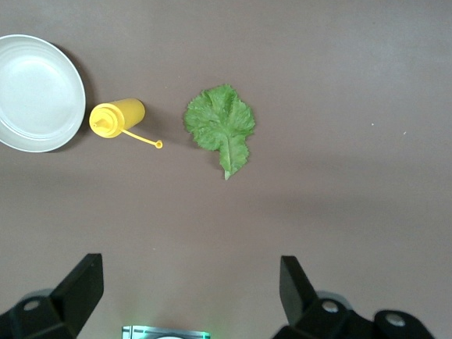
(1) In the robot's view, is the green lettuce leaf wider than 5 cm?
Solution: yes
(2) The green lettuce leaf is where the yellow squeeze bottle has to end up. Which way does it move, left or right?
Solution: right
